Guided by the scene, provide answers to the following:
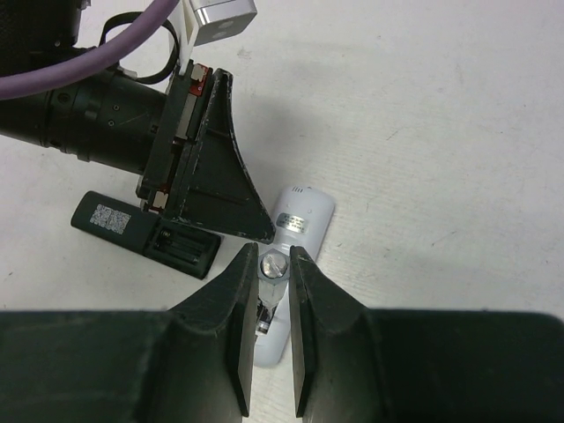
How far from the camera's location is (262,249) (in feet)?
0.939

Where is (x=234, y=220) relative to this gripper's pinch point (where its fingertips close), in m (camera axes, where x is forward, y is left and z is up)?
(0.092, 0.028, 0.012)

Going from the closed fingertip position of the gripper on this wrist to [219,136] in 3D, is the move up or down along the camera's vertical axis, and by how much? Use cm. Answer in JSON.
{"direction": "up", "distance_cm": 6.6}

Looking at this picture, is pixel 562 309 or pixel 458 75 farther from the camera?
pixel 458 75

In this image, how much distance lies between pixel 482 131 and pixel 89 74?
0.285 meters

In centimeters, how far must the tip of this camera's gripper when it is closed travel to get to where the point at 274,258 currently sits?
1.6

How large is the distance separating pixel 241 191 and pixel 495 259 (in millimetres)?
190

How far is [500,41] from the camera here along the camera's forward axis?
0.309 m

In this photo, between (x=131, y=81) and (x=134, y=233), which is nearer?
(x=131, y=81)

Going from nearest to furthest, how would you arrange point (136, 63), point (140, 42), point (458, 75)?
1. point (140, 42)
2. point (458, 75)
3. point (136, 63)

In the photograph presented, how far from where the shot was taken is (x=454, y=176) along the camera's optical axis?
27.8cm

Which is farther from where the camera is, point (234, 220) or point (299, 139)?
point (299, 139)

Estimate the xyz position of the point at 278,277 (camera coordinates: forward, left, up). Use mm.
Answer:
(132, 1, -25)

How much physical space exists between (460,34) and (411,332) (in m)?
0.372

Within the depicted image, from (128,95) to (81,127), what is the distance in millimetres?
31

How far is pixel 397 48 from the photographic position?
13.03 inches

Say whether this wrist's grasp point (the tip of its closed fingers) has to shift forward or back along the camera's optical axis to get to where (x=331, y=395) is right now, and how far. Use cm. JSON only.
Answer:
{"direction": "back", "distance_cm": 9.4}

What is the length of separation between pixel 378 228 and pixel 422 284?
5.3 centimetres

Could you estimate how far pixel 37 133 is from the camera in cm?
19.2

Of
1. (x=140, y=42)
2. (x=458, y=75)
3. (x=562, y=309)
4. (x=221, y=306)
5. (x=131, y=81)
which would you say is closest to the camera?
(x=221, y=306)

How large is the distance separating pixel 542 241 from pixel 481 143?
3.46 inches

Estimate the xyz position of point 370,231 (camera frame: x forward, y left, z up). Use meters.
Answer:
(0.278, -0.072, -0.017)

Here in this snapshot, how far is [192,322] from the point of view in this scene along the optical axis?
70 millimetres

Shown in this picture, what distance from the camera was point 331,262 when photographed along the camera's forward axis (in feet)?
0.907

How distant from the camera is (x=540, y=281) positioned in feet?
0.785

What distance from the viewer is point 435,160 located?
0.285m

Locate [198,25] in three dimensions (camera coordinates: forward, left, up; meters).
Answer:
(0.205, 0.048, 0.110)
